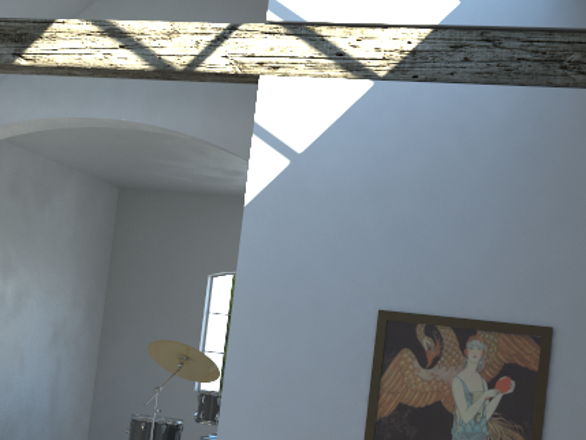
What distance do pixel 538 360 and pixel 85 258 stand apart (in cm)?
782

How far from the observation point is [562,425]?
491cm

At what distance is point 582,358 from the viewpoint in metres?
4.93

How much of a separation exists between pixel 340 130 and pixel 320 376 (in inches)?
42.7

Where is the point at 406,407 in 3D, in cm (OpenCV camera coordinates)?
(48, 80, 510)

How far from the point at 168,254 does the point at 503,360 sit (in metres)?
7.80

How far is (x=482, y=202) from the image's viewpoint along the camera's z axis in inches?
203

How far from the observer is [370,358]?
5.19 metres

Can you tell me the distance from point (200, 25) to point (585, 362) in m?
2.32

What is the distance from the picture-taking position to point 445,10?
17.5 ft

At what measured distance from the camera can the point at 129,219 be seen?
41.7ft

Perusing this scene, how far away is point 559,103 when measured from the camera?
5120 mm

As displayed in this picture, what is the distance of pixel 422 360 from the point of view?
16.8 ft

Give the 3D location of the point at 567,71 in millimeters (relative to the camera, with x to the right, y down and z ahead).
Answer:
(1151, -619, 5146)

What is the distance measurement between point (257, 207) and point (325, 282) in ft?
1.54

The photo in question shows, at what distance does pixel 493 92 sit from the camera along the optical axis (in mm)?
5204

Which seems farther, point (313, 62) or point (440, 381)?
point (313, 62)

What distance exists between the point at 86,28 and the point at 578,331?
2703mm

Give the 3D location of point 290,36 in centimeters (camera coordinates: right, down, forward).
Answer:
(-1, -83, 553)

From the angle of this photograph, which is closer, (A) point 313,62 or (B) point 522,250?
(B) point 522,250
